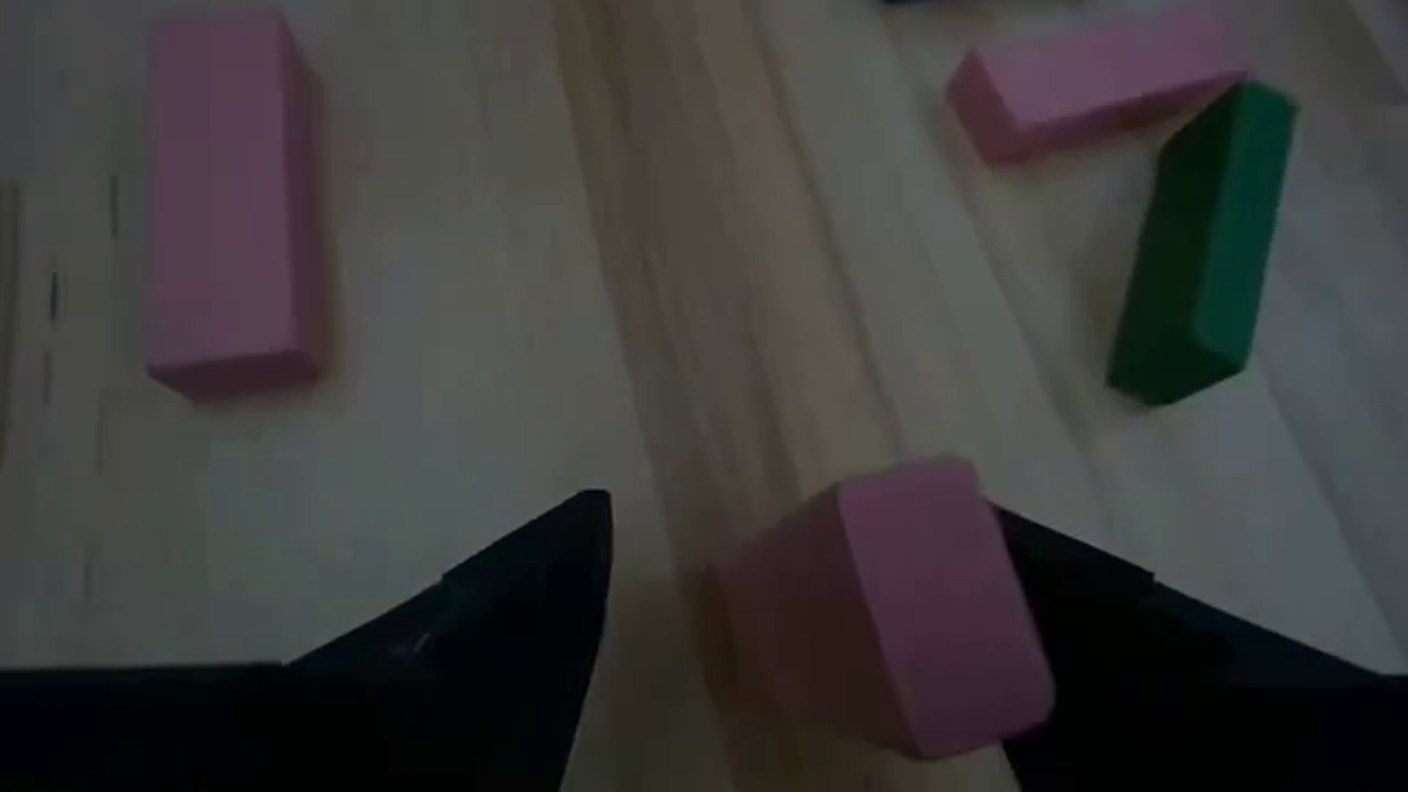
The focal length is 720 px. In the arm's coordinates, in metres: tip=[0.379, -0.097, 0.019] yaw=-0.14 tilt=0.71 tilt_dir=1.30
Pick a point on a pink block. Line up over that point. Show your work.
Pink block: pixel (881, 606)
Going straight down, the gripper lands at: (749, 547)
Error right in the picture ≈ -0.001 m
Error up in the picture ≈ -0.016 m
Picture right, in the arm's axes = (cos(yaw), sin(yaw)) = (cos(-0.14), sin(-0.14)) = (0.990, -0.140)
Picture up, in the arm's axes = (-sin(yaw), cos(yaw)) = (0.140, 0.990)
Move = error right · picture right + error up · picture up = -0.001 · (0.990, -0.140) + (-0.016) · (0.140, 0.990) = (-0.003, -0.016) m
Target = tip + move = (0.379, -0.097) + (-0.003, -0.016) = (0.376, -0.113) m
Distance to move = √((-0.003)² + (-0.016)²) = 0.016 m
Already lined up (within 0.02 m)? 0.016 < 0.02, so yes
